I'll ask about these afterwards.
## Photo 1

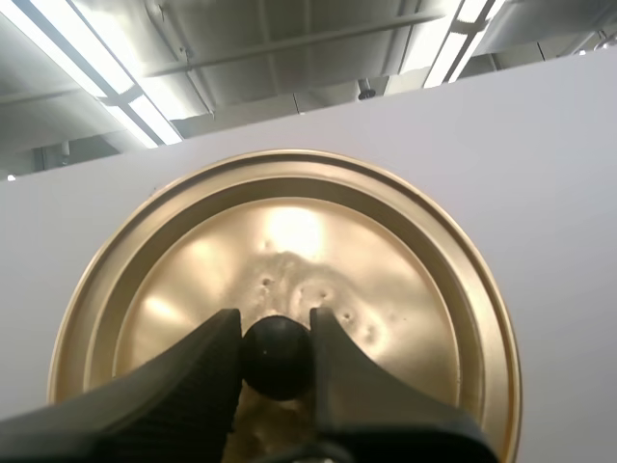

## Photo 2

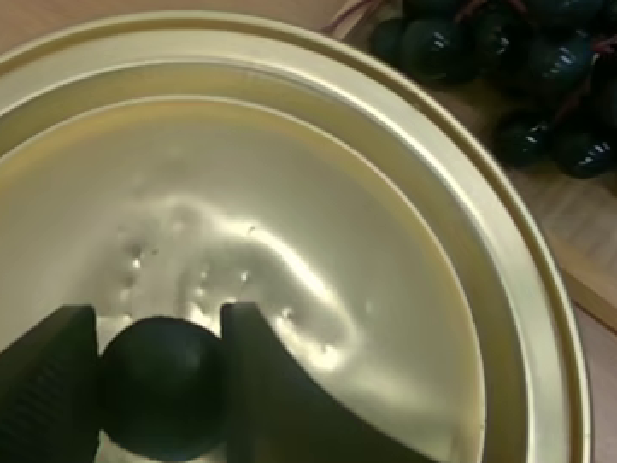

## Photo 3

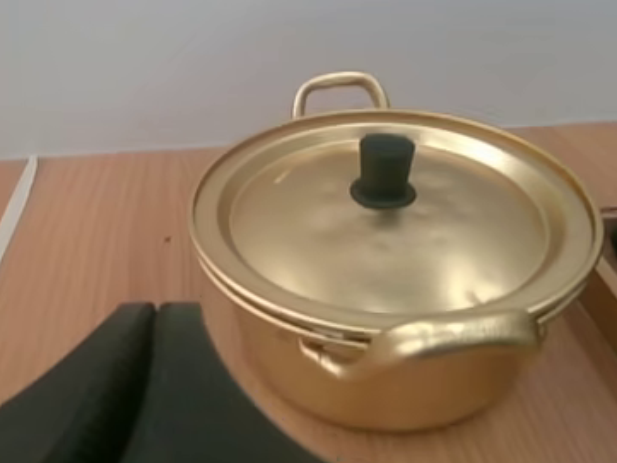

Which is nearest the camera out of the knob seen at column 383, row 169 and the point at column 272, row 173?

The knob seen at column 383, row 169

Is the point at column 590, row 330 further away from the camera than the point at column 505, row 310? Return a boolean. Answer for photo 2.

True

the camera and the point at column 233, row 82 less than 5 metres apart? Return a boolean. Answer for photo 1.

True

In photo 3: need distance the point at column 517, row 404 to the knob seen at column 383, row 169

0.12 metres

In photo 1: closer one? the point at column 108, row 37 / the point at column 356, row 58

The point at column 108, row 37

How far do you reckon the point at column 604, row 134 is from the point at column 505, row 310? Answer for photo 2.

0.09 metres

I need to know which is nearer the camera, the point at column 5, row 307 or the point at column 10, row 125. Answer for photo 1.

The point at column 5, row 307

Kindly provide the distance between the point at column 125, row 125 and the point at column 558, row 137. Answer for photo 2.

0.15 metres

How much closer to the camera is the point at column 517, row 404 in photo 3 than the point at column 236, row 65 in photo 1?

1.72 metres

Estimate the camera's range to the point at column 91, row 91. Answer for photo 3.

0.46 metres

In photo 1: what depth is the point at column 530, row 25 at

1.95 metres

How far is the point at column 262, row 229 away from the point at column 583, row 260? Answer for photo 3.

0.12 metres

